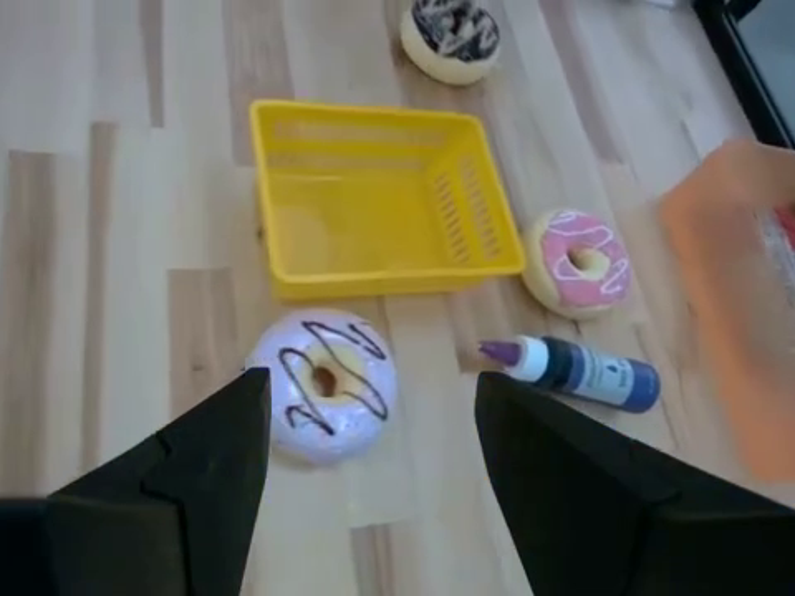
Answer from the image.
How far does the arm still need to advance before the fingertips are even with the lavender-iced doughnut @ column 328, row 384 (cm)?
roughly 16.6 cm
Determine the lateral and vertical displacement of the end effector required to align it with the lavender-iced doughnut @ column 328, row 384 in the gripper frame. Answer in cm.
left by 0.9 cm / down by 9.2 cm
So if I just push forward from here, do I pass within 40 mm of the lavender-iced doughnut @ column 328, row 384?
no
